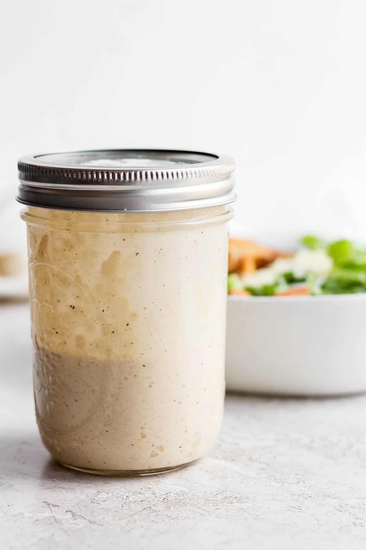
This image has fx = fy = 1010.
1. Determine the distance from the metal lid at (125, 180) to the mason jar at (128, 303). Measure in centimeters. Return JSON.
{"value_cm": 5.2}
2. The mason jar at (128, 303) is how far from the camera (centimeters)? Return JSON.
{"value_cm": 41.8}
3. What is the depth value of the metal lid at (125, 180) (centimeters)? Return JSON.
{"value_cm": 40.3}
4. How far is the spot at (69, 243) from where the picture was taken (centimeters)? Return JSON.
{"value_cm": 41.9}
